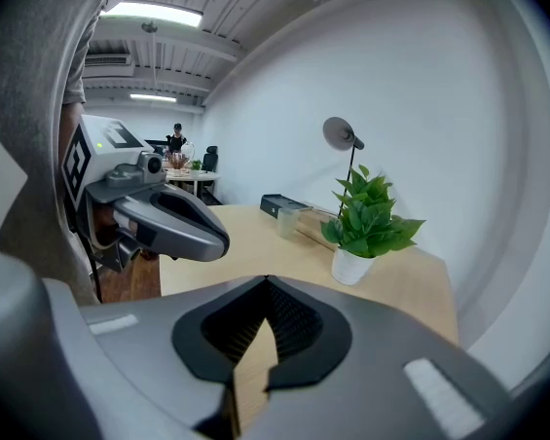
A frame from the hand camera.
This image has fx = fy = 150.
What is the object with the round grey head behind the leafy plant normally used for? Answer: It is a lamp, normally used to light up a desk or work area.
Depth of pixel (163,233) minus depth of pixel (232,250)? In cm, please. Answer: -31.3
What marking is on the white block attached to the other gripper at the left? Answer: A black and white square marker pattern
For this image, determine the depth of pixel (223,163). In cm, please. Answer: 248.4
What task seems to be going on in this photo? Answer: Grippers are being held at a table with a few objects on it, but it isn't clear what will be done with them.
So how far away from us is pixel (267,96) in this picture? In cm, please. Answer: 132.8
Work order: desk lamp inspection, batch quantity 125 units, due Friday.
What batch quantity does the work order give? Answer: 125 units
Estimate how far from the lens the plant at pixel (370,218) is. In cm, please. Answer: 27.9
